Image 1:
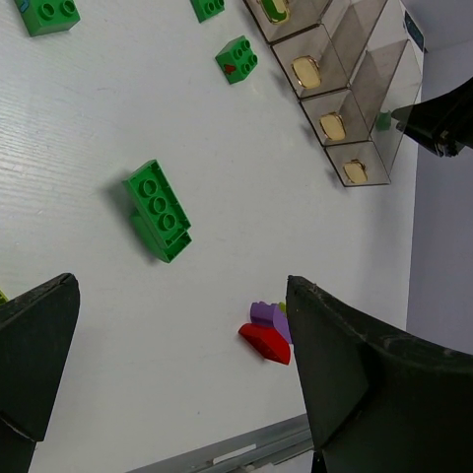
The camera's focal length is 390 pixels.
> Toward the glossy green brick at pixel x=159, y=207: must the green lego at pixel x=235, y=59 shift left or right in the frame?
left
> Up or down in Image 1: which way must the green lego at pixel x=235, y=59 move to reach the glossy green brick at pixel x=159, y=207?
down
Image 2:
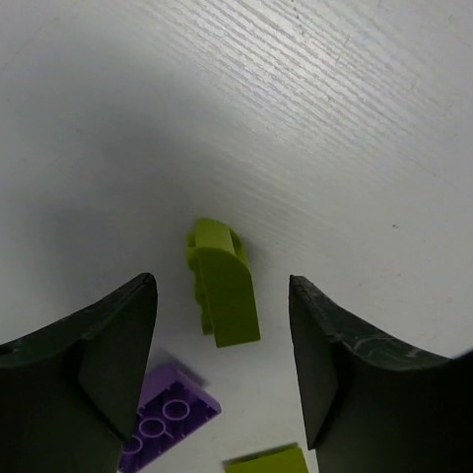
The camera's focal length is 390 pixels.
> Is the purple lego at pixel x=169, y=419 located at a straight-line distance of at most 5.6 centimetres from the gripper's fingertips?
no
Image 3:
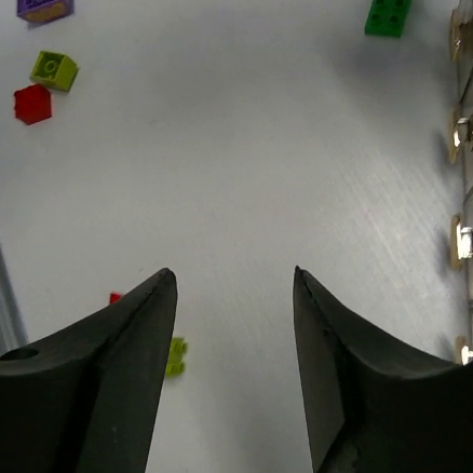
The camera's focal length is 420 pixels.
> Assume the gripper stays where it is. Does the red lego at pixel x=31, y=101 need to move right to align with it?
yes
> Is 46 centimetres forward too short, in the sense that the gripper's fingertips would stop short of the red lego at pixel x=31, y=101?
no
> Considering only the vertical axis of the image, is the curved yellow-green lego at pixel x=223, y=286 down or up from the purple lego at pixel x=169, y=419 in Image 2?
up
